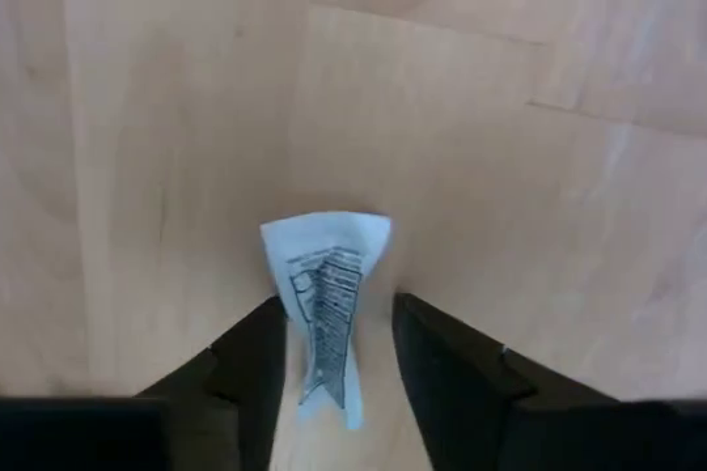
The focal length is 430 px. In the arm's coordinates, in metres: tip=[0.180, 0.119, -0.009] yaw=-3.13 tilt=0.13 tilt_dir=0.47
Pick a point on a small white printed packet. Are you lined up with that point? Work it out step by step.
Small white printed packet: at (327, 308)
Spot straight below the gripper: (338, 309)
Offset right in the image ≈ -0.002 m
Offset up in the image ≈ 0.004 m
Image right, in the arm's axes = (cos(yaw), sin(yaw)) = (cos(-3.13), sin(-3.13)) = (-1.000, -0.012)
Image up, in the arm's axes = (-sin(yaw), cos(yaw)) = (0.012, -1.000)
Move = offset right × image right + offset up × image up = -0.002 × (-1.000, -0.012) + 0.004 × (0.012, -1.000) = (0.002, -0.004) m
Goal = tip + move = (0.180, 0.119) + (0.002, -0.004) = (0.182, 0.115) m
Distance to move = √(0.002² + (-0.004)²) = 0.004 m
Lined up (within 0.02 m)? 0.004 < 0.02, so yes
